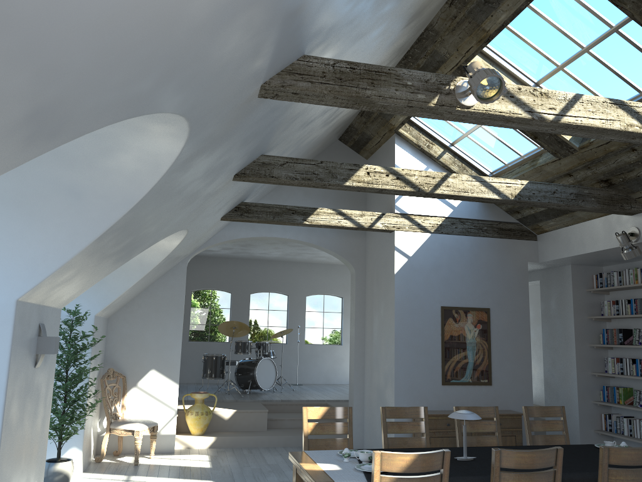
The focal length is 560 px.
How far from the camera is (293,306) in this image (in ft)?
44.7

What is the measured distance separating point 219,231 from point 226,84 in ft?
18.3

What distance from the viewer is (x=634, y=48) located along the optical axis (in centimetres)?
495

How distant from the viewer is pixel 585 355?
315 inches

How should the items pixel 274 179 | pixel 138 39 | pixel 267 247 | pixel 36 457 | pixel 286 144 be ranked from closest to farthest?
pixel 138 39
pixel 36 457
pixel 274 179
pixel 286 144
pixel 267 247

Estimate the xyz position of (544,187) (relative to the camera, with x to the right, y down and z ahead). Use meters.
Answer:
(2.40, -0.57, 5.98)

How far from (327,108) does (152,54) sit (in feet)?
12.5

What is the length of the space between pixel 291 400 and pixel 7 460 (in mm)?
6671

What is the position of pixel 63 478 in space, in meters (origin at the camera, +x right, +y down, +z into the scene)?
(-2.61, 2.40, 5.62)

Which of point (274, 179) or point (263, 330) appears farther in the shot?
point (263, 330)

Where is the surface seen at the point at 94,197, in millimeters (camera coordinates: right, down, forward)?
(-1443, -278, 3550)

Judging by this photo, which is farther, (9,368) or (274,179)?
(274,179)

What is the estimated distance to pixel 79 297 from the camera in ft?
21.7

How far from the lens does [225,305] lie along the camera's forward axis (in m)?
13.3

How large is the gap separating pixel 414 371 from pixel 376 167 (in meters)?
3.13

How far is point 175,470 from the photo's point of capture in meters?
6.71

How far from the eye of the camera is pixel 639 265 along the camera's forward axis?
7.63m

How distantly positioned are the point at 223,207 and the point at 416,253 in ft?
9.08

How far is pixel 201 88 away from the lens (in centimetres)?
266

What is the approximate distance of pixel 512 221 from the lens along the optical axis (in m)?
8.07

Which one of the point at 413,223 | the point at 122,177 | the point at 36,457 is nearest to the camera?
the point at 122,177

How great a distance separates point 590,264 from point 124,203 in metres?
6.91

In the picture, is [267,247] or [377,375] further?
[267,247]
